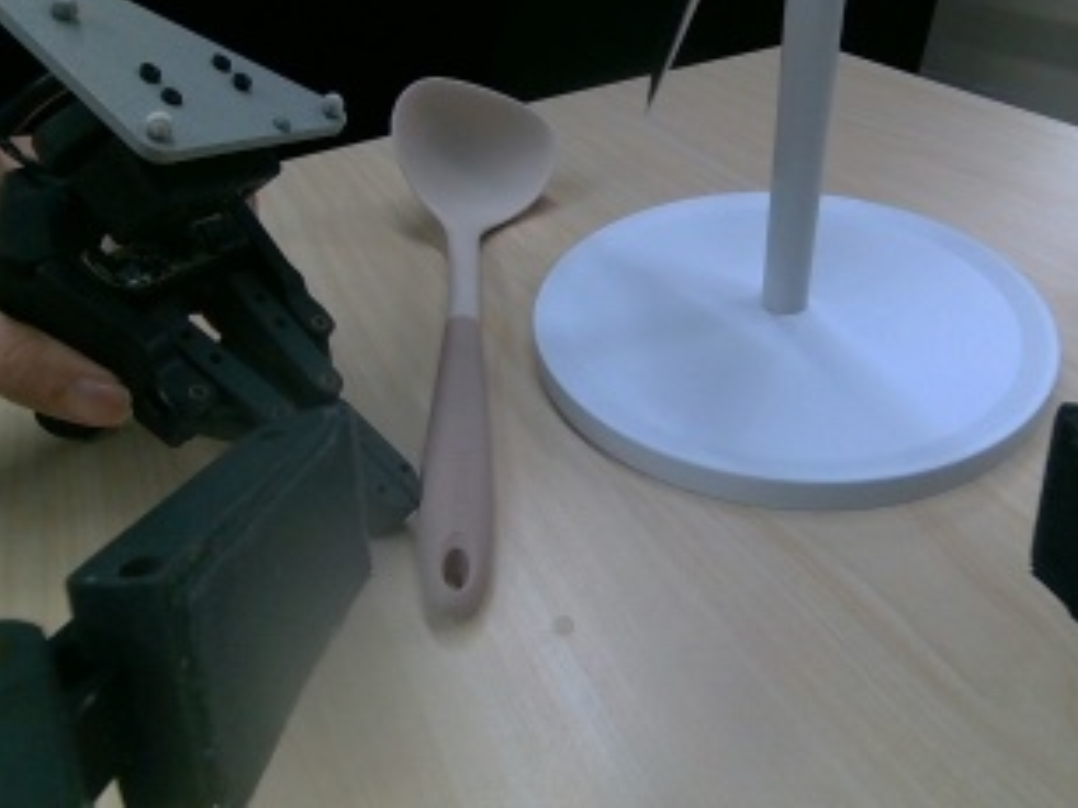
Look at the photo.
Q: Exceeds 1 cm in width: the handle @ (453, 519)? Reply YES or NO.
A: YES.
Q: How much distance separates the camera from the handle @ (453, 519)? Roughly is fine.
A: 23 cm.
